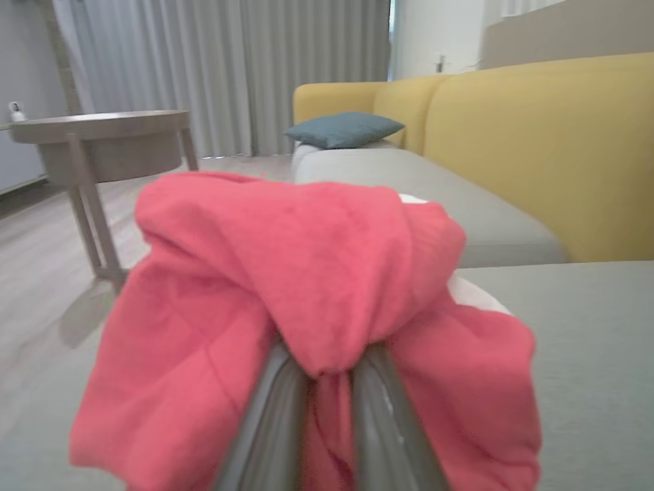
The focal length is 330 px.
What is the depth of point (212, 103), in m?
3.428
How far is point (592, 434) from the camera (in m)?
0.231
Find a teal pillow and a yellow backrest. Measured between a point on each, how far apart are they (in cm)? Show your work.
Teal pillow: pixel (345, 130), depth ≈ 164.5 cm
Yellow backrest: pixel (612, 140), depth ≈ 59.3 cm
Offset in the image plane ≈ 60.4 cm
Depth offset = 164.5 - 59.3 = 105.2 cm
Distance = √(offset in the image plane² + depth offset²) = √(60.4² + 105.2²) = 121.3 cm
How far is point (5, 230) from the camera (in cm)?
172.8
